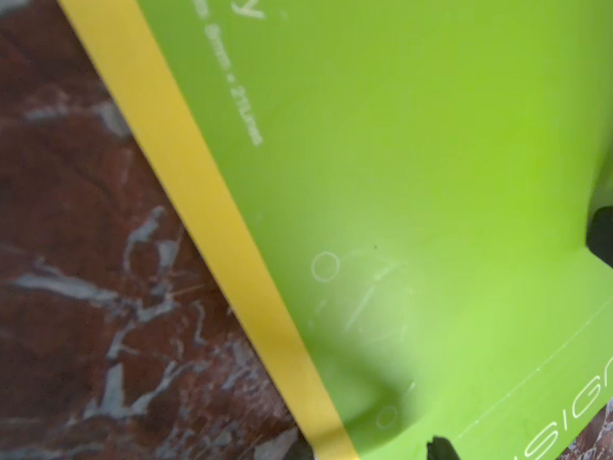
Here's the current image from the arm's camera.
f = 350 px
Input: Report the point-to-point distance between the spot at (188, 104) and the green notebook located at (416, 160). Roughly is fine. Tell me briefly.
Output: About 49mm, straight-line.
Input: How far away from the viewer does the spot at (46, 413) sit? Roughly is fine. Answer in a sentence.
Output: The camera is 74mm from the spot at (46, 413).
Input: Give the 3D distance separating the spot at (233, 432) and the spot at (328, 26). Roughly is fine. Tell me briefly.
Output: About 87mm.
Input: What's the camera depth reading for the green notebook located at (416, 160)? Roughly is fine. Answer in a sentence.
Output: It's 84mm away.
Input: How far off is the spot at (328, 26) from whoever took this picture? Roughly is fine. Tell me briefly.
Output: Somewhere near 73mm.
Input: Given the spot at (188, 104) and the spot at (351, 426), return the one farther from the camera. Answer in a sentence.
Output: My answer is the spot at (351, 426).
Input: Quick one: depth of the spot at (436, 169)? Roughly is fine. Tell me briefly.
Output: About 86mm from the camera.
